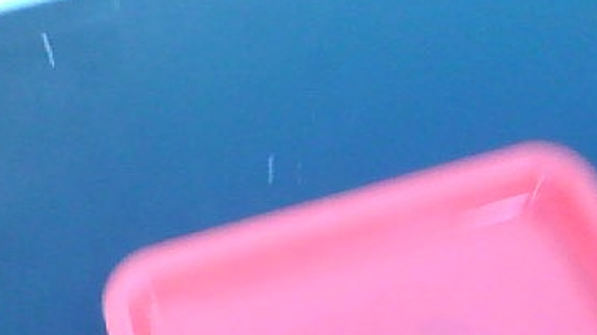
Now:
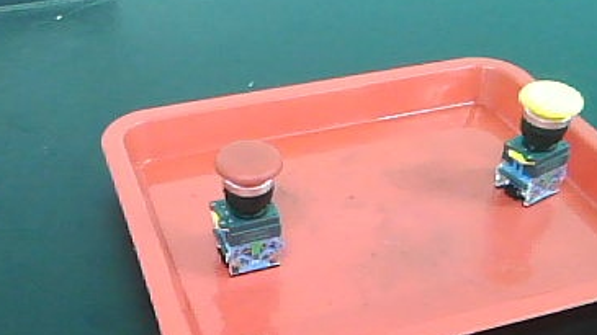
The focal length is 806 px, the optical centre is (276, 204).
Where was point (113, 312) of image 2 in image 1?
out of view
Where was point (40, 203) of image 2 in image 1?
out of view
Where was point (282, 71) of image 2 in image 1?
[306, 147]
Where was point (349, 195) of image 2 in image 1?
out of view
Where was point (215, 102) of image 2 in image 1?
[229, 239]
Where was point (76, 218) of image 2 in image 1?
out of view
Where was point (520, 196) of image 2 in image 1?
out of view
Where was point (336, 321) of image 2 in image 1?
out of view
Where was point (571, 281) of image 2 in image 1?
out of view
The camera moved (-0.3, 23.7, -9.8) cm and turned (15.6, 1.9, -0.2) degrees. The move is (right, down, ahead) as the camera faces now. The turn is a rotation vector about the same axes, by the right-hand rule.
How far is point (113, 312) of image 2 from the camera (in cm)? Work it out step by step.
In image 1: out of view, so can't triangulate
Depth ≈ 46.5 cm
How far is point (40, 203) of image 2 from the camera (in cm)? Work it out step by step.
In image 1: out of view, so can't triangulate
Depth ≈ 54.3 cm
